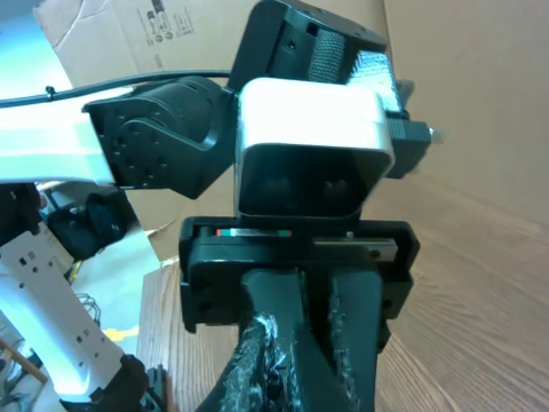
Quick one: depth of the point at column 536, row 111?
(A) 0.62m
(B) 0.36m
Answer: A
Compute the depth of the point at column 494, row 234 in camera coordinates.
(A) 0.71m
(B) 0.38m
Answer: A
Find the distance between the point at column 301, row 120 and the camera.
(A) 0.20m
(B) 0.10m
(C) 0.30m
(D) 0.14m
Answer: B
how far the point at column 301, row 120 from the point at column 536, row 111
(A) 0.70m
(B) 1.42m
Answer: A
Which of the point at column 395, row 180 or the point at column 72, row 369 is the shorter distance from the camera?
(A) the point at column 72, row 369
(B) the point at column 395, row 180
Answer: A
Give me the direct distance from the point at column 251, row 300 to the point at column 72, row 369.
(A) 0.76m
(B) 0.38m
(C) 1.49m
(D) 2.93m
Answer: B
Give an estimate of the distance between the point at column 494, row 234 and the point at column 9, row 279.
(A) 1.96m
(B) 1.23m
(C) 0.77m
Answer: C
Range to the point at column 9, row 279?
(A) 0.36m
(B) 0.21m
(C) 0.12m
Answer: A
